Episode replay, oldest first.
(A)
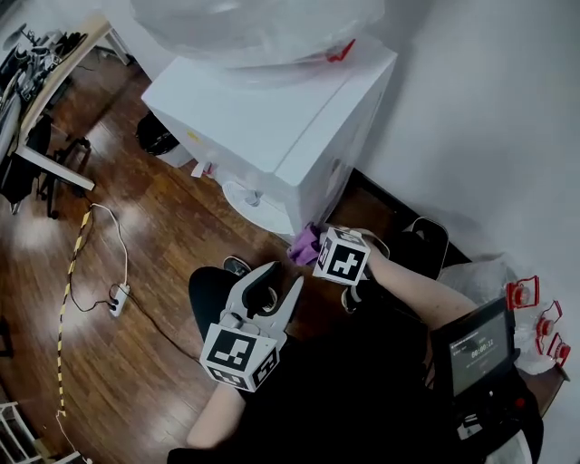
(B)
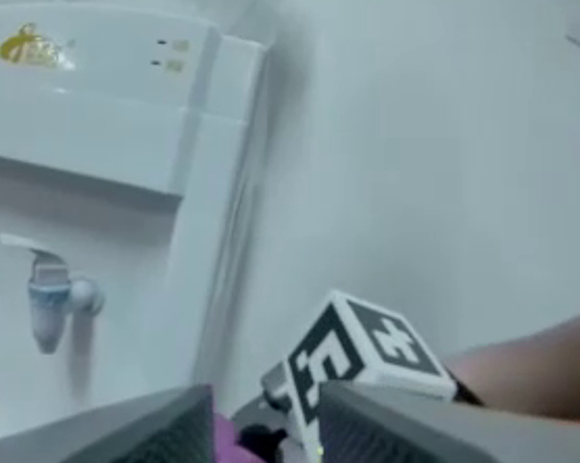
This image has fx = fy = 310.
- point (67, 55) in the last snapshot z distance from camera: 13.3 cm
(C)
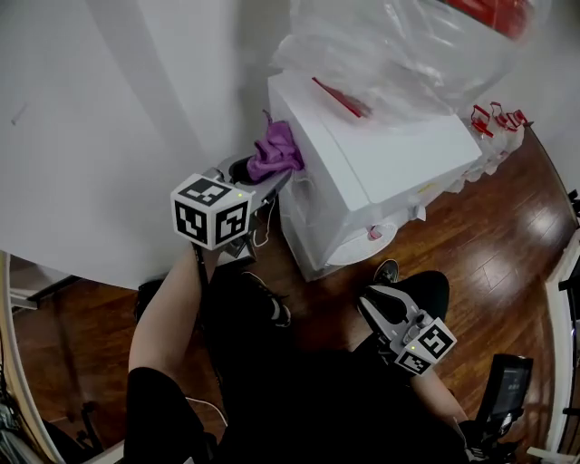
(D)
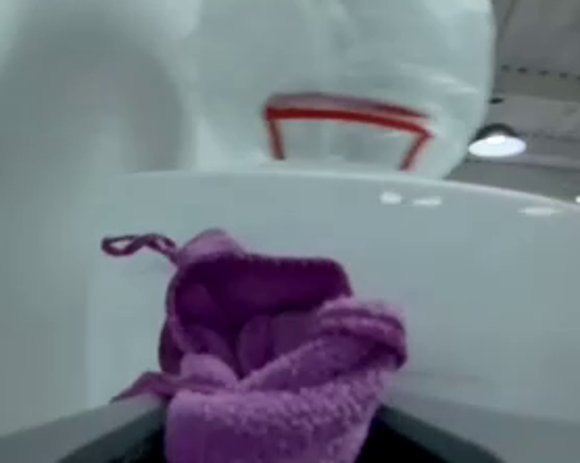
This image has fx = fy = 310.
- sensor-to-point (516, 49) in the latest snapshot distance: 277.3 cm
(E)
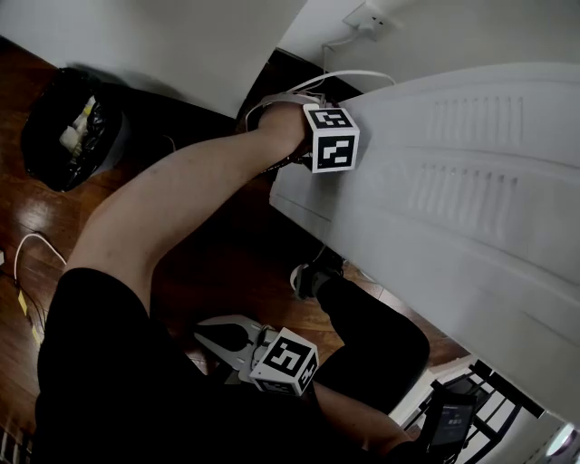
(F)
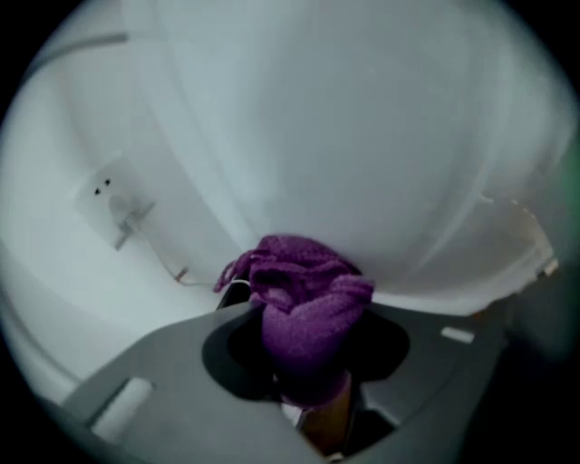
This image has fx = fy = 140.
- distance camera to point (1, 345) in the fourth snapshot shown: 19.6 cm
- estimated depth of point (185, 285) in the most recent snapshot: 18.1 cm
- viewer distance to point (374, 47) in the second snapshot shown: 57.2 cm
